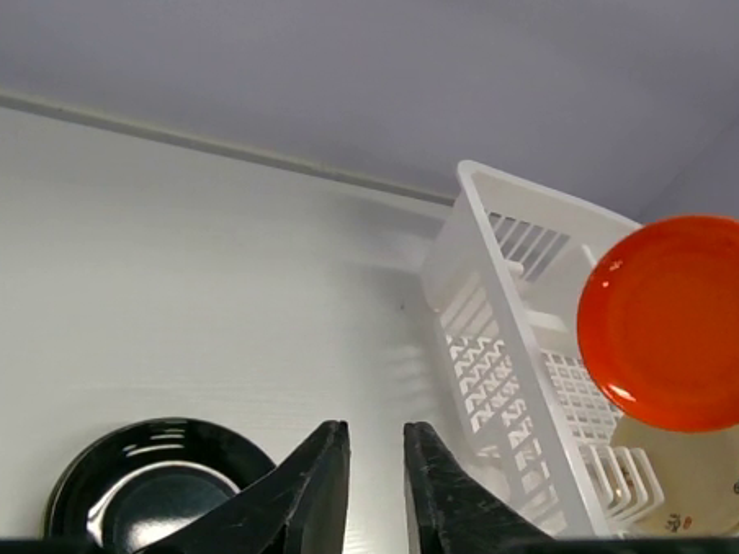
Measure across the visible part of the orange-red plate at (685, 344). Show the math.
Actual size ≈ 15.1 cm
Opposite edges: (694, 216), (694, 430)
Size in pixels = 430 − 216 = 214 px
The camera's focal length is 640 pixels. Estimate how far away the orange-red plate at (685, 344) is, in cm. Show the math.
Depth = focal length × actual size / size in pixels = 640 × 15.1 / 214 = 45.2 cm
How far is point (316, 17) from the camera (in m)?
0.635
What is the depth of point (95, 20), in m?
0.579
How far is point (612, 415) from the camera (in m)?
0.721
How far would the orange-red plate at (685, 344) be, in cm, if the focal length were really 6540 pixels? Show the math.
Depth = focal length × actual size / size in pixels = 6540 × 15.1 / 214 = 461.5 cm
